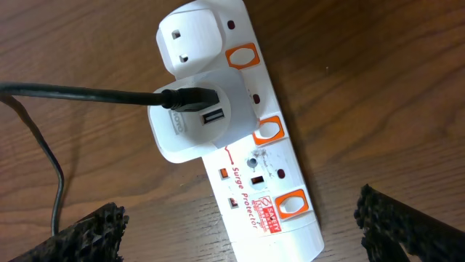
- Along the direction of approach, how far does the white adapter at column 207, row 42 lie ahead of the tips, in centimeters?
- That'd be 10.4 cm.
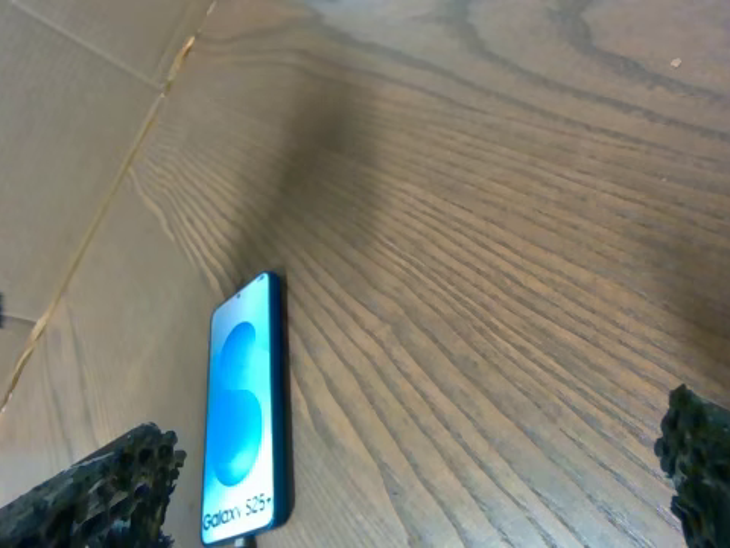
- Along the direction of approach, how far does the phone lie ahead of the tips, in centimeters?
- That'd be 12.2 cm.
